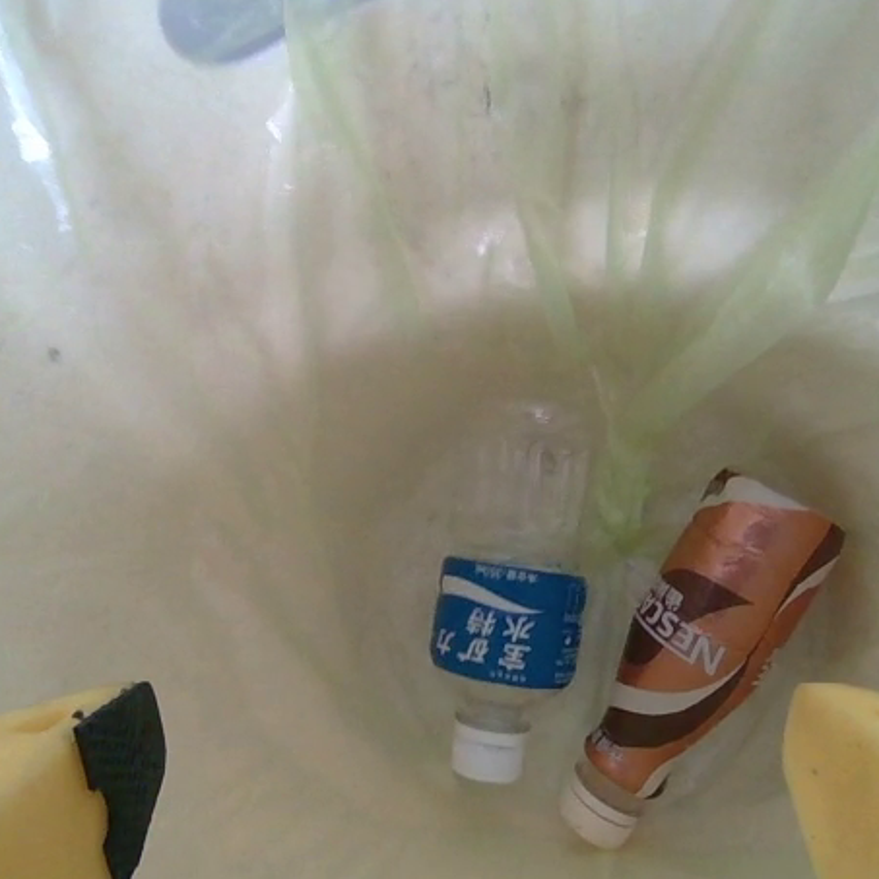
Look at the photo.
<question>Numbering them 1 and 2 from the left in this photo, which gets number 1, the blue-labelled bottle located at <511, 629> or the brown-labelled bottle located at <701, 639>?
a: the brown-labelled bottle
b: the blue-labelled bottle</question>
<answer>b</answer>
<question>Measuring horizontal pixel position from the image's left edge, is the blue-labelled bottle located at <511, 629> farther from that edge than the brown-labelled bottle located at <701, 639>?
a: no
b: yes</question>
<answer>a</answer>
